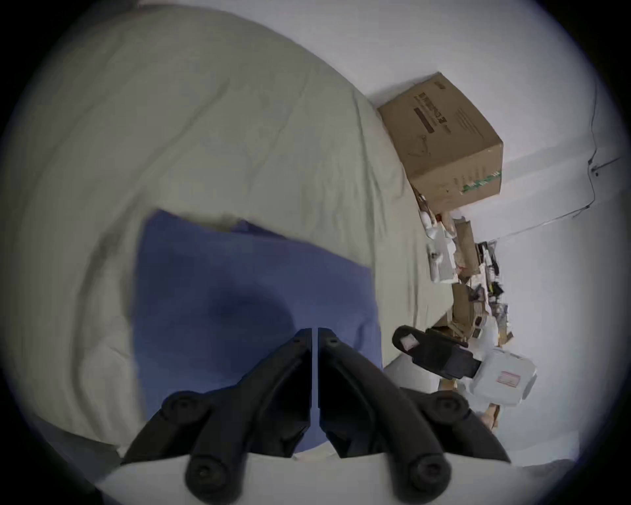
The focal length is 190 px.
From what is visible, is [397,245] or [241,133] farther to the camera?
[397,245]

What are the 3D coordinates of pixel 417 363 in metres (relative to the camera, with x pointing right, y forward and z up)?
(0.129, 0.188, -0.140)

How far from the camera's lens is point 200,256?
0.128m

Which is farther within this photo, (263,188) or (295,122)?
(295,122)

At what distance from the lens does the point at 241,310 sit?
0.460 feet

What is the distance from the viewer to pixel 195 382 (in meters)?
0.100

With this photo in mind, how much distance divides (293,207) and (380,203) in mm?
254

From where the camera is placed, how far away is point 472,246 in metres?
1.269

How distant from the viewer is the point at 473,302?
1186 millimetres

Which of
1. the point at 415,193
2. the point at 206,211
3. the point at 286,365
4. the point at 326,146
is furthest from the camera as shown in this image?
the point at 415,193

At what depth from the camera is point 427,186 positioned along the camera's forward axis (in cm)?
76.3

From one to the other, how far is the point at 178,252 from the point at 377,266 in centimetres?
28.7

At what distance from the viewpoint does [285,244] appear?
18.6 cm

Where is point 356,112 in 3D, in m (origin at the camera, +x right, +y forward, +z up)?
(0.139, 0.514, 0.484)

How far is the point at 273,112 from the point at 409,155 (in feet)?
2.465

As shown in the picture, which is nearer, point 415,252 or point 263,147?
point 263,147

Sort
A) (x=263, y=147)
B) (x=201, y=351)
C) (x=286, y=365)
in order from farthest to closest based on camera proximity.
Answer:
(x=263, y=147) > (x=201, y=351) > (x=286, y=365)

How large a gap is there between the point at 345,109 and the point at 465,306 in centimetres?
163.8

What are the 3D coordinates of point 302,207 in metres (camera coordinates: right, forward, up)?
(-0.016, 0.223, 0.055)

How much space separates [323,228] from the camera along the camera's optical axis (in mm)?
241

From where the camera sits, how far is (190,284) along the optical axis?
118mm

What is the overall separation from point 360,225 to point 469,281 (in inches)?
65.36

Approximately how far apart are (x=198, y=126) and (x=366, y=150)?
0.408m
